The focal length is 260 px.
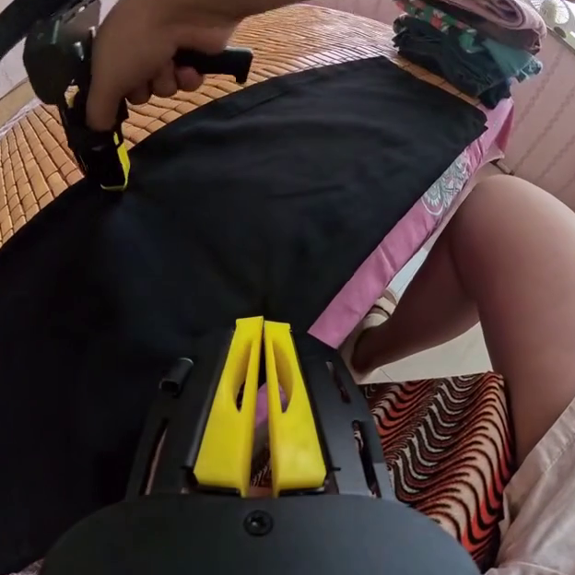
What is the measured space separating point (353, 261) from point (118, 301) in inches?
7.63

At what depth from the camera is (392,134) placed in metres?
0.282

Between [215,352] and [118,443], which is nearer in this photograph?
[215,352]

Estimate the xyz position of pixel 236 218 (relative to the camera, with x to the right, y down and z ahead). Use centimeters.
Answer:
(-4.3, -5.9, 21.5)

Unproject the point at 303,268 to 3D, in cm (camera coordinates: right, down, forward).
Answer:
(1.3, -1.5, 20.2)

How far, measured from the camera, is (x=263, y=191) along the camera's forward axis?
0.228m

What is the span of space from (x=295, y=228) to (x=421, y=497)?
22.9cm

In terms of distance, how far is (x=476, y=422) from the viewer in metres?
0.162

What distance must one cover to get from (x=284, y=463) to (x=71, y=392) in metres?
0.196

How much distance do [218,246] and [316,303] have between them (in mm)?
90

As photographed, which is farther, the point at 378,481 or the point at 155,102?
the point at 155,102

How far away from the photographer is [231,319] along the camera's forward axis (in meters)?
0.185

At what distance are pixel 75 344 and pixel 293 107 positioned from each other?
0.353 m

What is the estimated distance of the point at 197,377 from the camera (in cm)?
8.2

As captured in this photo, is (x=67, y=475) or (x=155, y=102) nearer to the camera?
(x=67, y=475)

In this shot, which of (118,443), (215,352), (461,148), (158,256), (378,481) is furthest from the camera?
(461,148)

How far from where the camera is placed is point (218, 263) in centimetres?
20.0

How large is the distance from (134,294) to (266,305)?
0.107 m

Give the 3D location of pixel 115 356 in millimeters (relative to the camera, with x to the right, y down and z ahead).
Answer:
(-130, 49, 166)

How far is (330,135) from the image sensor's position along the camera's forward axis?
26.8 centimetres

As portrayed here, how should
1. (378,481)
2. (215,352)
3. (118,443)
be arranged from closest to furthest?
(378,481) < (215,352) < (118,443)

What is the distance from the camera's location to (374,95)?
1.076 ft

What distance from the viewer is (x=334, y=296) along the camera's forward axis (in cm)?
20.0
